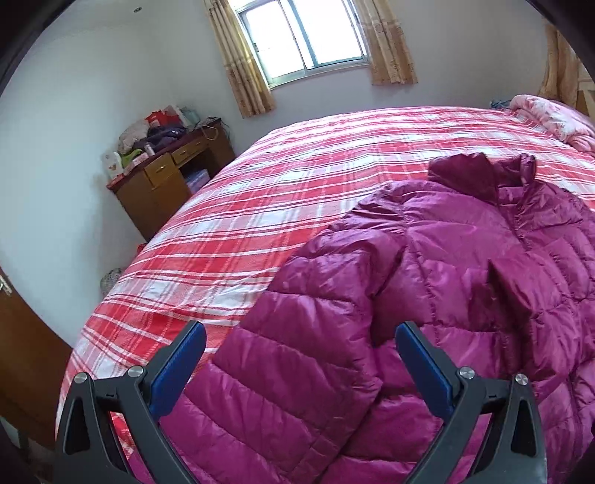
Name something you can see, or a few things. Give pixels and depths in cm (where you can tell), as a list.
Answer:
- wooden desk (167,179): 139.9 cm
- brown door (22,354)

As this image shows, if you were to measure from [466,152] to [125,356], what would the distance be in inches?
28.93

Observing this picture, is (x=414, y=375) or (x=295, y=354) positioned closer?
(x=414, y=375)

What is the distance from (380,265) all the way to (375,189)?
0.21 meters

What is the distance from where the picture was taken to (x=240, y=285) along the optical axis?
0.28 m

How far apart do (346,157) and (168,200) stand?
55.68 inches

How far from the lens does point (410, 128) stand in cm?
57.9

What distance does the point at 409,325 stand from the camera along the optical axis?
0.10 m

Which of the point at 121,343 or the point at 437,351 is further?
the point at 121,343

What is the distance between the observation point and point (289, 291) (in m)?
0.20

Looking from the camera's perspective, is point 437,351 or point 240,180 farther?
point 240,180

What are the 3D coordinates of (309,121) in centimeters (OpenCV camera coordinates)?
(5.1, -70.1, 105.1)

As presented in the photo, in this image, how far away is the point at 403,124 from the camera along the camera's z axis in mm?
634

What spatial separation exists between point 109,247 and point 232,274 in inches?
72.60

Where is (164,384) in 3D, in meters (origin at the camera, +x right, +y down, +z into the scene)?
(-0.050, 0.047, 0.064)

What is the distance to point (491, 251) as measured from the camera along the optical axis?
173 millimetres

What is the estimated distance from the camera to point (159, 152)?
1303 mm

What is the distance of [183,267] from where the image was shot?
345 millimetres
